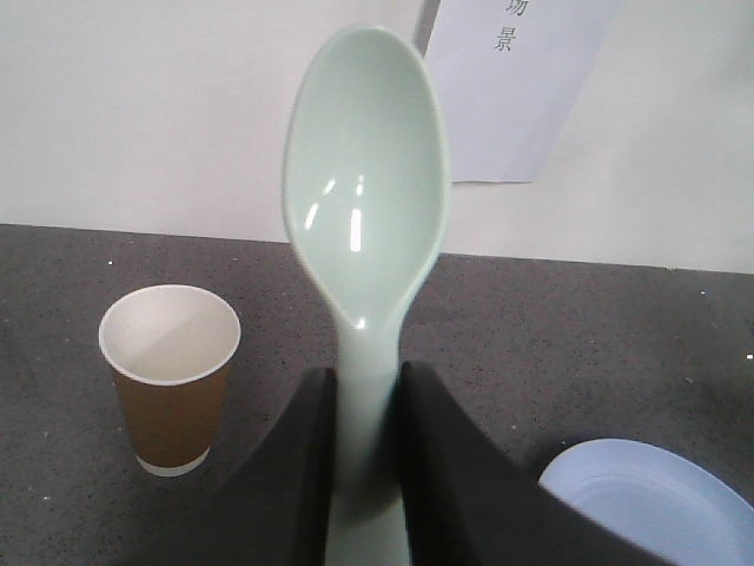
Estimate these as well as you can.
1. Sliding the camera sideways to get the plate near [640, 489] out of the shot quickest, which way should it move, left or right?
Left.
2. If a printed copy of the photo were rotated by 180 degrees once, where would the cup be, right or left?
Right.
